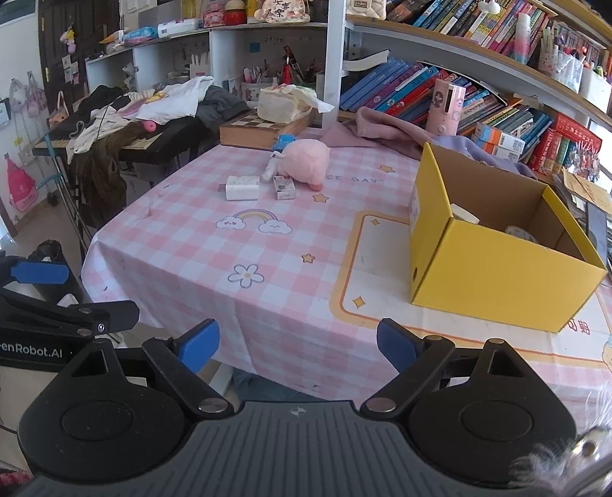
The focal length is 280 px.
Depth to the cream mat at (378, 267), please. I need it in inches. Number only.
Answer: 13.4
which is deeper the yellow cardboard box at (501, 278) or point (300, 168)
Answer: point (300, 168)
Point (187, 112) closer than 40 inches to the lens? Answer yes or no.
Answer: Yes.
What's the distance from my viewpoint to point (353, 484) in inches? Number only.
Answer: 1.4
